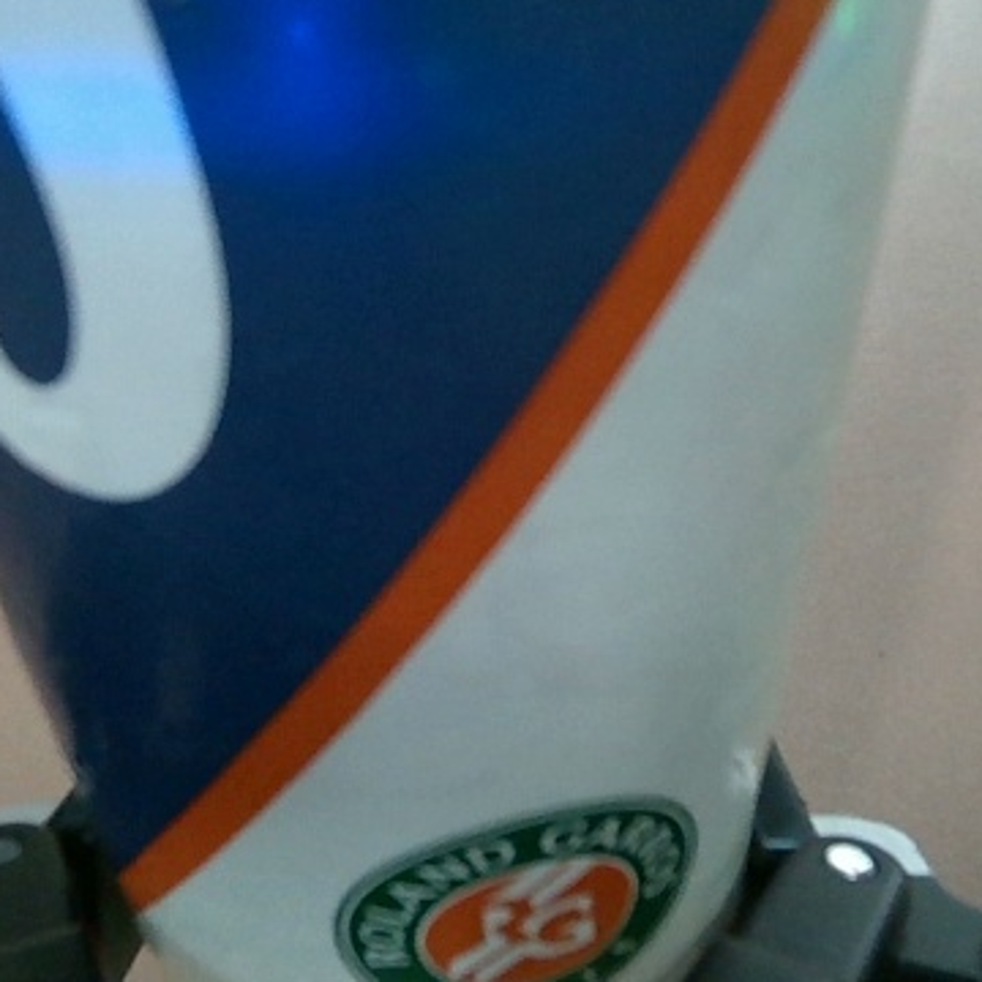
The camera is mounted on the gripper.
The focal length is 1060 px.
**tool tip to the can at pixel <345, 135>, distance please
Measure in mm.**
~134 millimeters.

